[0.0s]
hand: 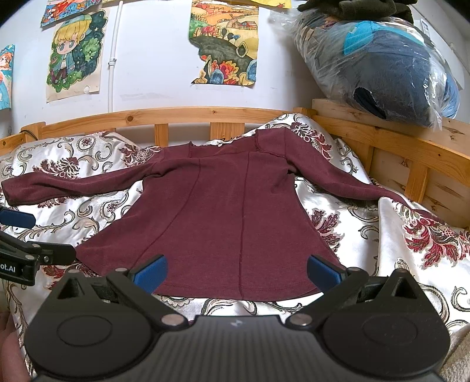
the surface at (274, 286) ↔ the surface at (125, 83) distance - 78.6 cm.
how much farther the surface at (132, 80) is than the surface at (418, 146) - 27.5 cm.
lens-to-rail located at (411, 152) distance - 36.9 cm.
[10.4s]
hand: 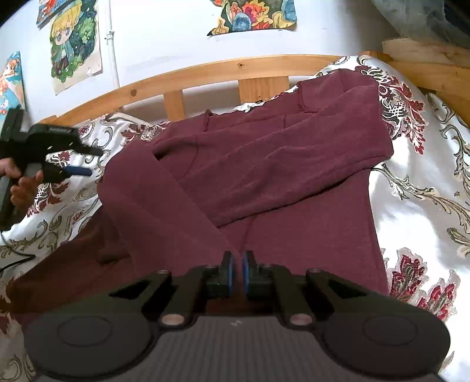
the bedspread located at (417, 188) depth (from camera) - 17.0 cm.
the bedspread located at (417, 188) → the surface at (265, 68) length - 41.1 cm.
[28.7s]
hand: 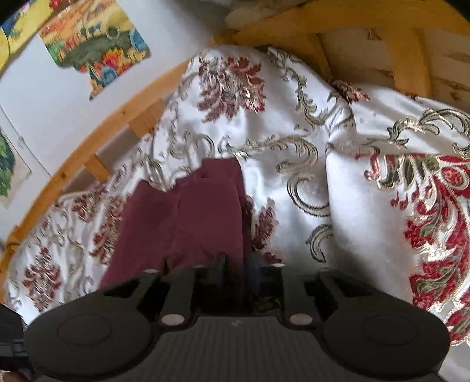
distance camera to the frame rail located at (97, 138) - 51.1 cm.
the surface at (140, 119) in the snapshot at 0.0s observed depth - 63.0 cm.
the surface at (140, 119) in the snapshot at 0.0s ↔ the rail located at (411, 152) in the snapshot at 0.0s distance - 77.8 cm.
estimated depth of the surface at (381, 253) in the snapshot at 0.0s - 20.9 cm.
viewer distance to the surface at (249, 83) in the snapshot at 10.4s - 45.2 cm.
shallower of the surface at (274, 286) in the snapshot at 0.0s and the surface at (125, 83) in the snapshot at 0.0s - The surface at (274, 286) in the snapshot at 0.0s.
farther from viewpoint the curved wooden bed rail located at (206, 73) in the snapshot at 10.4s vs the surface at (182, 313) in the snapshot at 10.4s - The curved wooden bed rail located at (206, 73) in the snapshot at 10.4s.
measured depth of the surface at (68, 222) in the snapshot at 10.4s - 27.9 cm.
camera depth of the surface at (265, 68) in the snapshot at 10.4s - 42.8 cm.
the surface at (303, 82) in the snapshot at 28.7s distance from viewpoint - 29.0 cm.
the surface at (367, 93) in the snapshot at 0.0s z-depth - 39.2 cm.
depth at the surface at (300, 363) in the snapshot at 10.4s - 3.9 cm.
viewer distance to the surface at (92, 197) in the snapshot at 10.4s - 33.3 cm.
